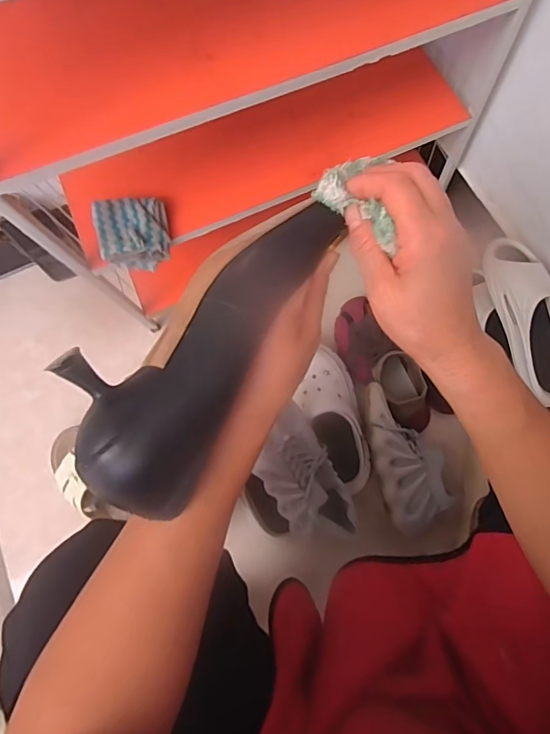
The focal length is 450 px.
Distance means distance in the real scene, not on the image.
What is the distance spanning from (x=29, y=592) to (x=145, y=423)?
206mm

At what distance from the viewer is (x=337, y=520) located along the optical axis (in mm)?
687

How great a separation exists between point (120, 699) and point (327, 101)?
0.678 m

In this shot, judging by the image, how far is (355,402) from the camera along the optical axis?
0.756m

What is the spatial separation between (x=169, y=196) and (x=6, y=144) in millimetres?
232

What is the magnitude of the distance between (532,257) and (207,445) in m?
0.652

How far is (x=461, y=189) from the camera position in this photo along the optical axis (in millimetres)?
773

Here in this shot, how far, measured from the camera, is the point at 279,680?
1.337ft

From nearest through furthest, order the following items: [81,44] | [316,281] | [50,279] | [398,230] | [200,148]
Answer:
[398,230]
[316,281]
[81,44]
[200,148]
[50,279]

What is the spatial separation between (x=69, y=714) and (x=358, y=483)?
517 mm

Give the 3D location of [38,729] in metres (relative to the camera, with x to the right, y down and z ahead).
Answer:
(-0.113, 0.174, 0.267)

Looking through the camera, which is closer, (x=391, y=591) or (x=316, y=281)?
(x=316, y=281)

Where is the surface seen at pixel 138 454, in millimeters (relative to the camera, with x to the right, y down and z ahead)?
(-66, 40, 245)

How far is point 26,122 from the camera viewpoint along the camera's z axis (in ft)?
1.452

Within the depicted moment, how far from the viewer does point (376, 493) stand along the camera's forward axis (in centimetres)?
79.3

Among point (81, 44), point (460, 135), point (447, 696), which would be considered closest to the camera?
point (447, 696)

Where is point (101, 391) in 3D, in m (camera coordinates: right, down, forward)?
(-0.089, 0.009, 0.252)

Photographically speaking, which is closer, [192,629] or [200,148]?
[192,629]

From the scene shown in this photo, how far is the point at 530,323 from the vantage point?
0.602m

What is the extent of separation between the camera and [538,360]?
2.008 ft

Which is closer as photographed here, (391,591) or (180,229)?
(391,591)

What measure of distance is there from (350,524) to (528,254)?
0.504 meters

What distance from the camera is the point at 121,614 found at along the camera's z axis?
0.907 ft
